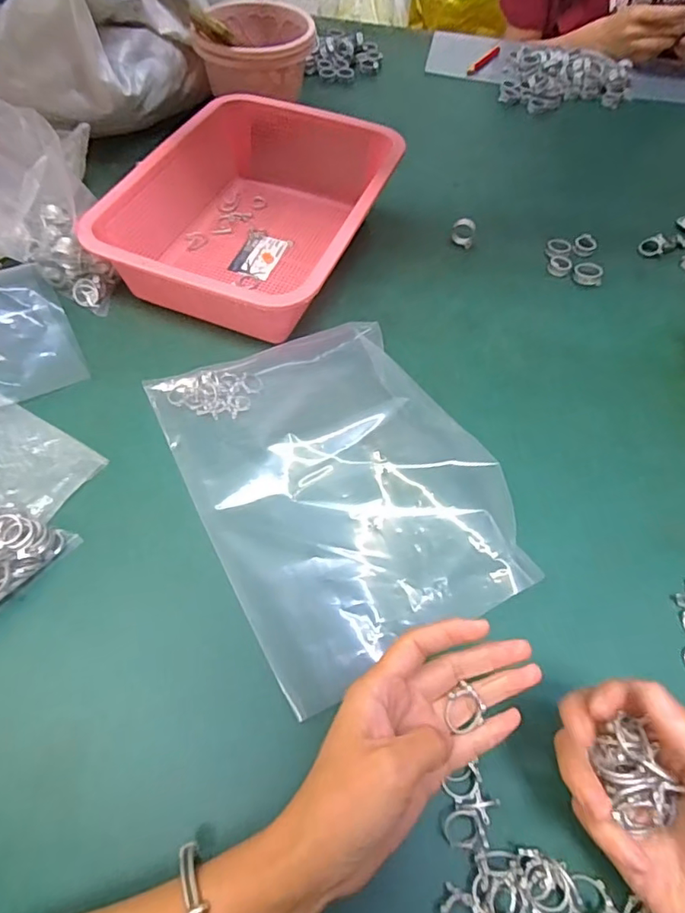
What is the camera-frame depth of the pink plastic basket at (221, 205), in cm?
55.5
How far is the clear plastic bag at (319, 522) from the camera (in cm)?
40.5
